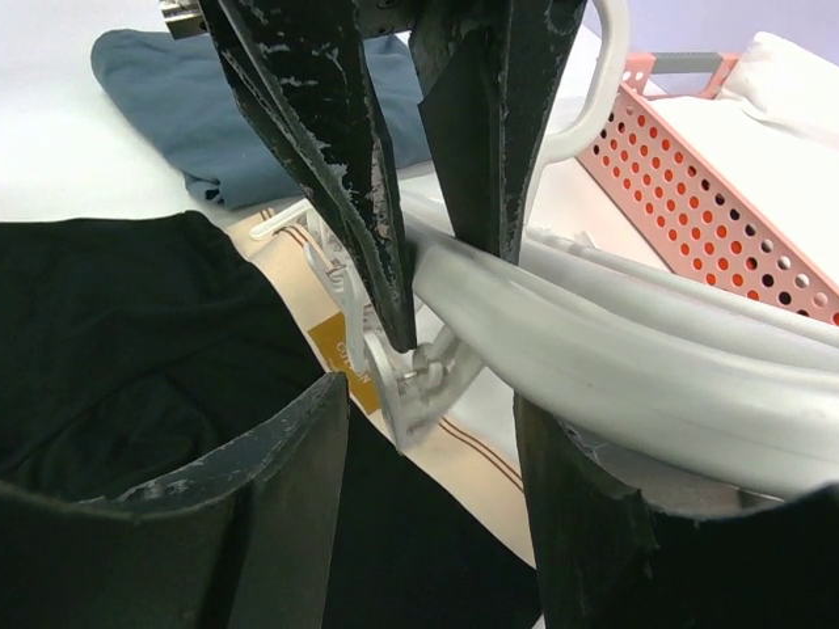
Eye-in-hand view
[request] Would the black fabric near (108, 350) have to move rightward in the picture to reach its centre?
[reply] Yes.
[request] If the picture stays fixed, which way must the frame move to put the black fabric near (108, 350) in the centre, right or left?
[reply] Left.
